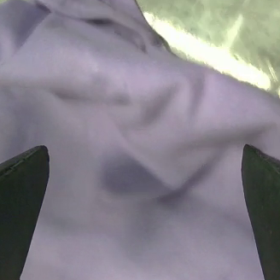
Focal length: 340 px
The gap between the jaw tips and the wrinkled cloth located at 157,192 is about 49 millimetres.
